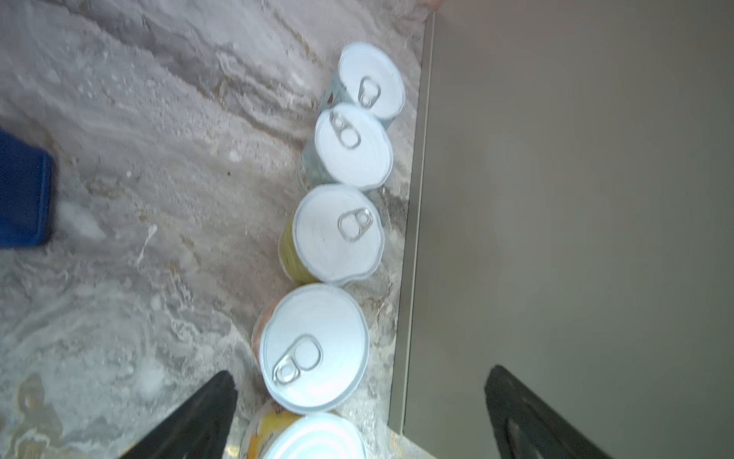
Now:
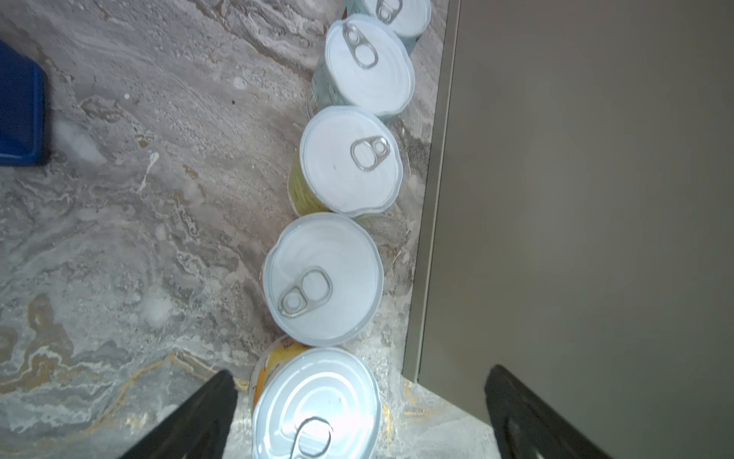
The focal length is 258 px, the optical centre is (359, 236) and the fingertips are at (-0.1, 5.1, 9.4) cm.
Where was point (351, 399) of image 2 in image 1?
out of view
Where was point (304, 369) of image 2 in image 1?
[297, 438]
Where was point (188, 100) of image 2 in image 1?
[187, 174]
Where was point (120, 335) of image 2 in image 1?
[111, 410]
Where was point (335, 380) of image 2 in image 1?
[327, 446]
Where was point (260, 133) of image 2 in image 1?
[253, 200]
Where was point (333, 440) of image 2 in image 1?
out of view
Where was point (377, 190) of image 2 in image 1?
[362, 258]
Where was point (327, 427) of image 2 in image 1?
out of view
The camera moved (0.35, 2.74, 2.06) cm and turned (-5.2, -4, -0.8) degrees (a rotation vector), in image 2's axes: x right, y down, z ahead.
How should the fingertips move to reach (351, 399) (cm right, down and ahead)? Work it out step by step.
Match in image 1: out of view, so can't triangulate
Depth ≈ 15.2 cm
Right of the camera ≈ -0.5 cm
Down from the camera ≈ 9.0 cm
Offset = (right, down, depth) - fingertips = (-0.5, 9.0, 15.2) - (-0.1, 5.1, 9.4) = (-0.4, 3.9, 5.8) cm
If I closed now, would that point be between the fingertips? no
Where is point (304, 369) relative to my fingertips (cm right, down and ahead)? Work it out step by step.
Match in image 1: (297, 438)
Lens distortion: small, but non-square pixels can throw off triangulation
Depth ≈ 14.5 cm
Right of the camera ≈ -3.1 cm
Down from the camera ≈ 6.9 cm
Offset = (right, down, depth) - fingertips = (-3.1, 6.9, 14.5) - (-0.1, 5.1, 9.4) = (-3.0, 1.8, 5.1) cm
If I closed now, would that point be between the fingertips? no
